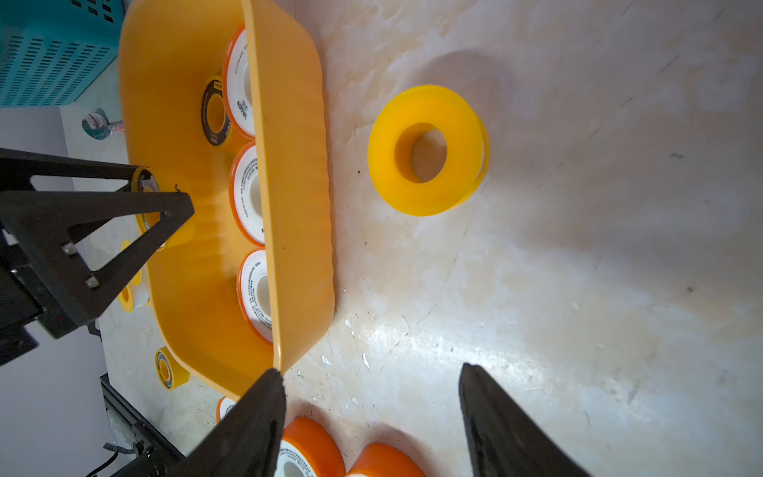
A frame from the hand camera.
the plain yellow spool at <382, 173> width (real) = 2.3 in
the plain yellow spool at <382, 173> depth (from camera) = 5.6 in
